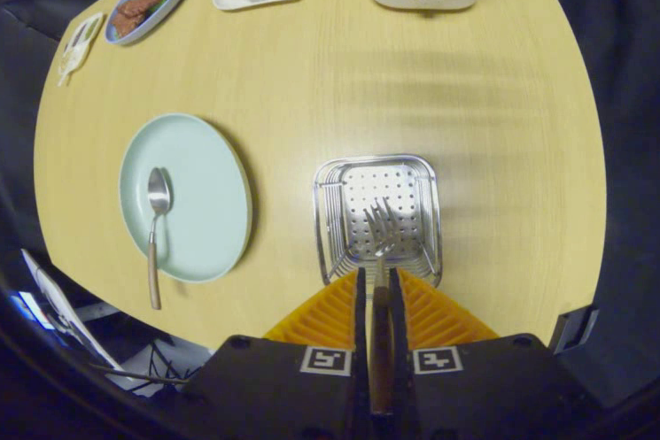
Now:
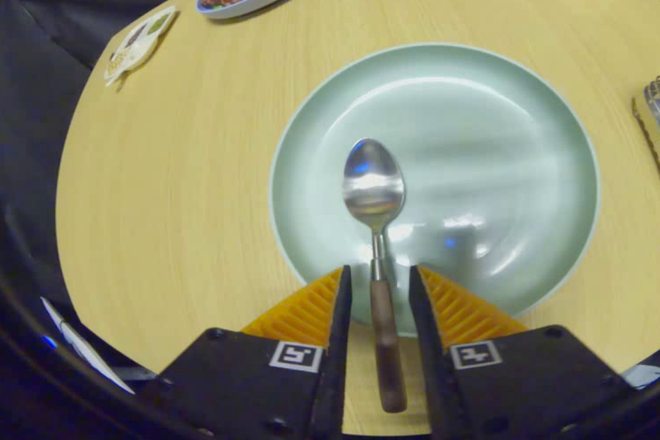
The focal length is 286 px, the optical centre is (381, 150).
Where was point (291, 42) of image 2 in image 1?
[144, 78]
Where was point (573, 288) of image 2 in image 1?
[238, 283]
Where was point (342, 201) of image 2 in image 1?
[145, 198]
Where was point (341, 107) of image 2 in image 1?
[145, 146]
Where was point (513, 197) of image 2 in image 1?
[206, 219]
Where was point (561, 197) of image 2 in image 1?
[229, 229]
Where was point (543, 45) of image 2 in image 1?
[280, 101]
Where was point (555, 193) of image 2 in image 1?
[227, 225]
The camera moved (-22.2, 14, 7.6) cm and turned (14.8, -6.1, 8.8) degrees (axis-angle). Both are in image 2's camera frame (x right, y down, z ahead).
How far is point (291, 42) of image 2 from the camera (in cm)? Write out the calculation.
Same point in image 1: (144, 78)
Lens distortion: too large to triangulate
Depth ≈ 25.9 cm
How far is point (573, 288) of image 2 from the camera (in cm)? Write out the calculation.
Same point in image 1: (238, 283)
Lens distortion: too large to triangulate
Depth ≈ 13.1 cm
